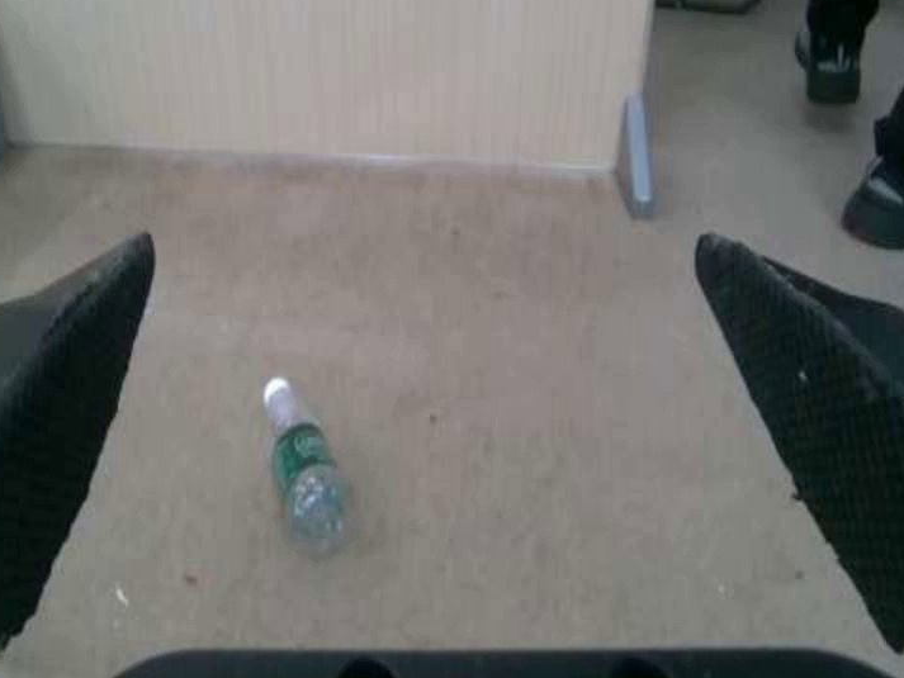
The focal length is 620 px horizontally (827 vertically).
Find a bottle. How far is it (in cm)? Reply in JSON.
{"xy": [316, 493], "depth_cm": 54.5}
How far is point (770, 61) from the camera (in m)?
1.574
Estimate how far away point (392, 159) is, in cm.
118.6
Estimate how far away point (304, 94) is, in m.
1.171
